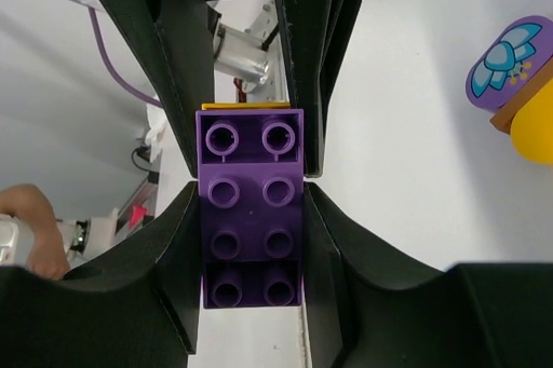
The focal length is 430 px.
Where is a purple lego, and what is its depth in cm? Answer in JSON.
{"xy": [248, 149], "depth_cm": 12.8}
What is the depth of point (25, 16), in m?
1.056
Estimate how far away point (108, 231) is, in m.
1.151
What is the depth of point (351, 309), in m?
0.070
